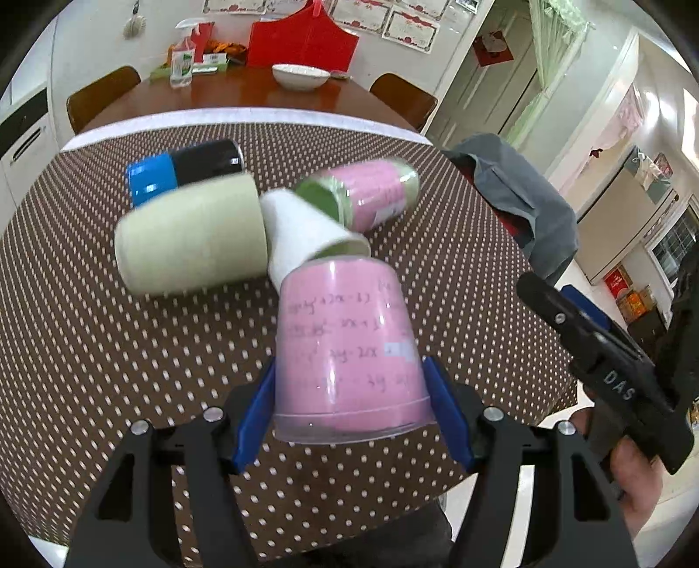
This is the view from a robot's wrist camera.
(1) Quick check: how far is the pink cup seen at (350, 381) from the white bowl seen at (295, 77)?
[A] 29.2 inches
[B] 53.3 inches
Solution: [A] 29.2 inches
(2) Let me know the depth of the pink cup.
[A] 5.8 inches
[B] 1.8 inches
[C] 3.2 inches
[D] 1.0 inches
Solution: [C] 3.2 inches
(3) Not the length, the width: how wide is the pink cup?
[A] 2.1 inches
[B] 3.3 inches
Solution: [A] 2.1 inches
